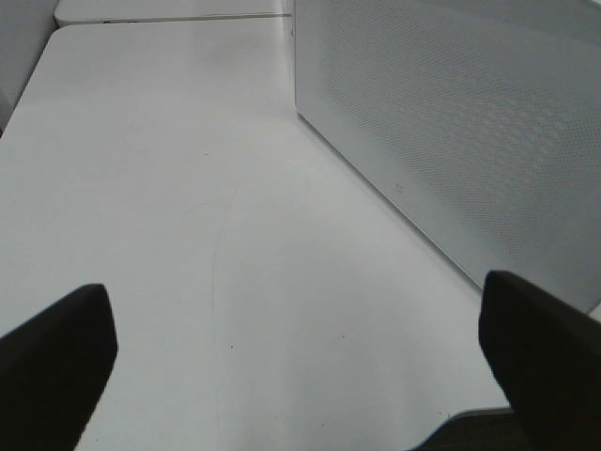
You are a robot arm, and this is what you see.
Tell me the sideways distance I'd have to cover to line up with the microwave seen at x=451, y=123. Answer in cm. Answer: About 11.4 centimeters right.
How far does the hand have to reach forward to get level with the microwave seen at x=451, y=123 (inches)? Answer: I'd say 9.2 inches.
